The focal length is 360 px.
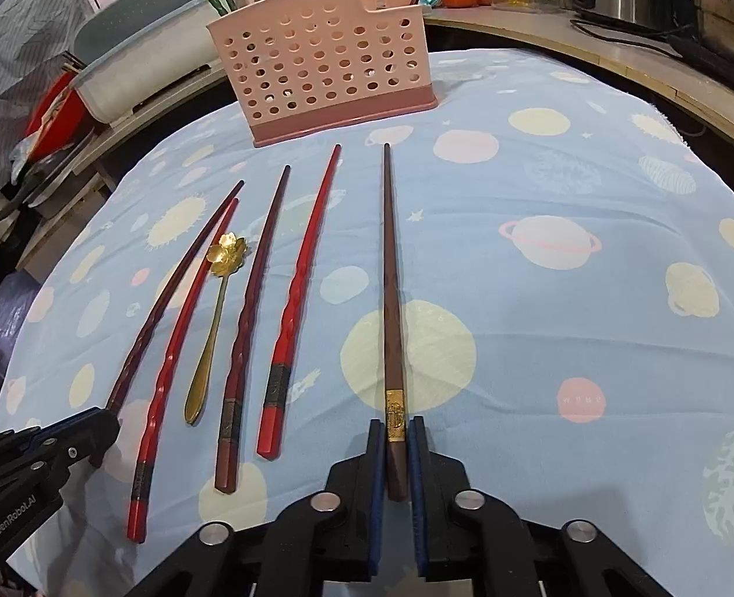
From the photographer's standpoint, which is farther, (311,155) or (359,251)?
(311,155)

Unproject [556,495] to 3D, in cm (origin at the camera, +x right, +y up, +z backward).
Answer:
(6.2, -6.4, -9.5)

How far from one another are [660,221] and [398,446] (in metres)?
0.197

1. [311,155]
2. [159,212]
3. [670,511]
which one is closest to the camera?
[670,511]

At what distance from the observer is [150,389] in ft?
0.559

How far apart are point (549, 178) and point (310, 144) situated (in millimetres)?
203

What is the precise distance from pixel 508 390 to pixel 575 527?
0.074m

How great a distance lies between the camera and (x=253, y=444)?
0.136 m

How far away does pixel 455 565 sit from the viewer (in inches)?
2.09

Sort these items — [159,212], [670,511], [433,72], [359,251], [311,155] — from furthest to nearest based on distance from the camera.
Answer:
1. [433,72]
2. [159,212]
3. [311,155]
4. [359,251]
5. [670,511]

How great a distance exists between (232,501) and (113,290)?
22.3 centimetres

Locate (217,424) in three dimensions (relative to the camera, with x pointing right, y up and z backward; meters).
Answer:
(-0.068, -0.054, -0.146)

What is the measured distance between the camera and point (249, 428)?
0.141 meters

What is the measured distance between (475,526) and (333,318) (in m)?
0.119

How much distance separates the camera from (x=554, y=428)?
0.110 m

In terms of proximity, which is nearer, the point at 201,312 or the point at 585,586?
the point at 585,586

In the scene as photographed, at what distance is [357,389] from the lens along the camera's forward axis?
14.0 cm

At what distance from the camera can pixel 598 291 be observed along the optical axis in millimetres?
141

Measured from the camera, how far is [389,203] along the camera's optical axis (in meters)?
0.211

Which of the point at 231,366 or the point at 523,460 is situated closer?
the point at 523,460

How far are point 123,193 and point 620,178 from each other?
56.4 cm

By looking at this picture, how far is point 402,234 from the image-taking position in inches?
7.60

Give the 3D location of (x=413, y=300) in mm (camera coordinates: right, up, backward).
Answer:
(21, -1, -162)
